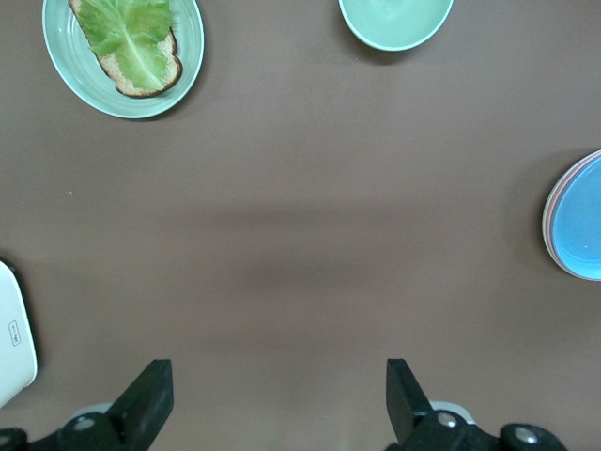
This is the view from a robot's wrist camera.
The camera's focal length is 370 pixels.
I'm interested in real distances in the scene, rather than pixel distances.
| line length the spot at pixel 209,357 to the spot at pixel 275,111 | 40.1 cm. |
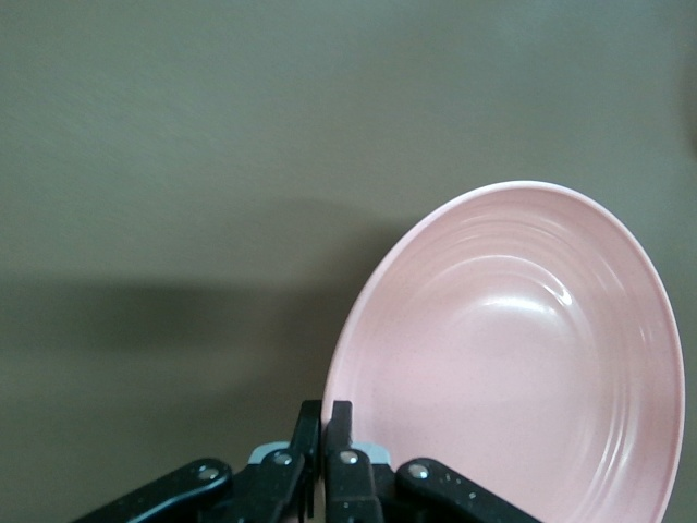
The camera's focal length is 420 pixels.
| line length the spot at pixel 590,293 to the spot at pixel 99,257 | 23.2 cm. |
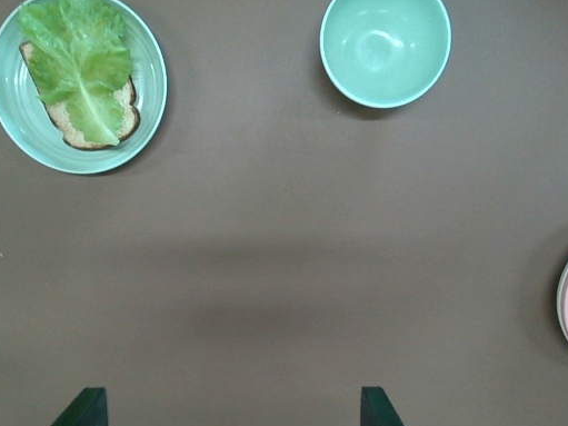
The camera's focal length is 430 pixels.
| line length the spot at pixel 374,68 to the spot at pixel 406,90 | 4.5 cm. |
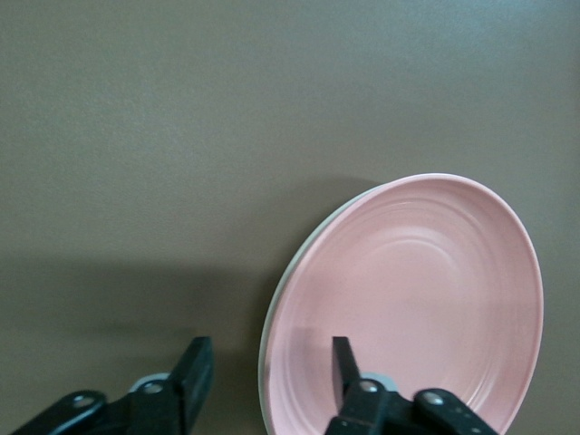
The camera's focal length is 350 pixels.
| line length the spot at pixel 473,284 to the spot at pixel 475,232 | 3.6 cm. |
